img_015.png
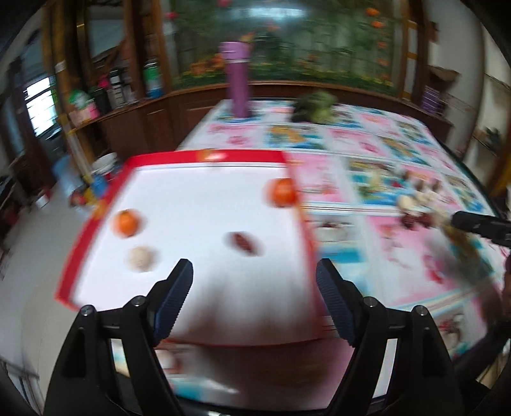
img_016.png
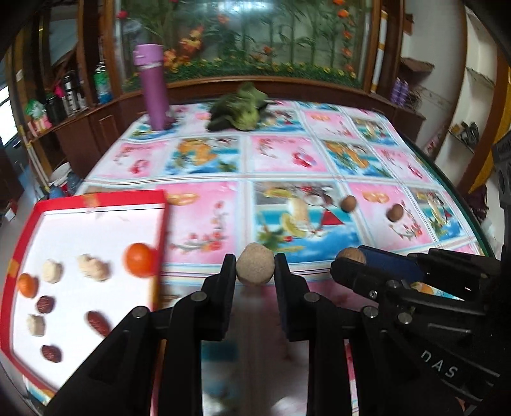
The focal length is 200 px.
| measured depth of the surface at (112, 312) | 128 mm |
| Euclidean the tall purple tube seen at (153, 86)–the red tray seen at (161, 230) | 346 mm |
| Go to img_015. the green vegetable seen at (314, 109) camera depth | 411 mm |
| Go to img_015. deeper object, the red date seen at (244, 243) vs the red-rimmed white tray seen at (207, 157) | The red-rimmed white tray |
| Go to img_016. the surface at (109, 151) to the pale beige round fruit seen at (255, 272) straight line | 399 mm |
